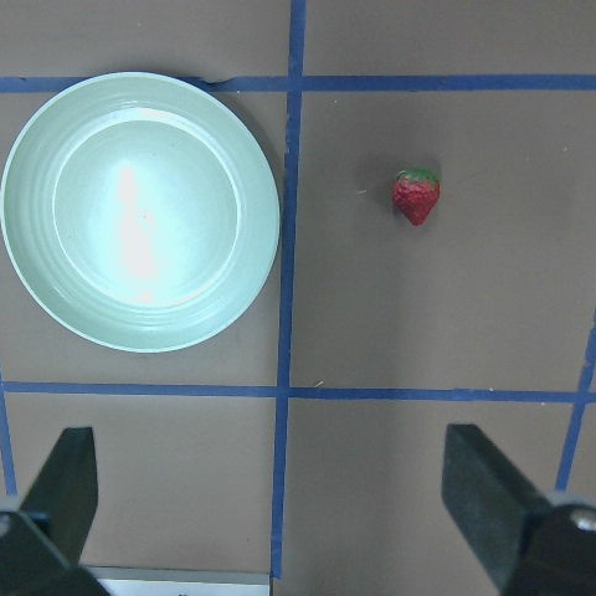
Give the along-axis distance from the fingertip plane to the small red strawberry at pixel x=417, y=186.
25.6 cm

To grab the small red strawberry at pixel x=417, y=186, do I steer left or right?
right

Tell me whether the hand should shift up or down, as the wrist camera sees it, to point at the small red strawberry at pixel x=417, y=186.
up

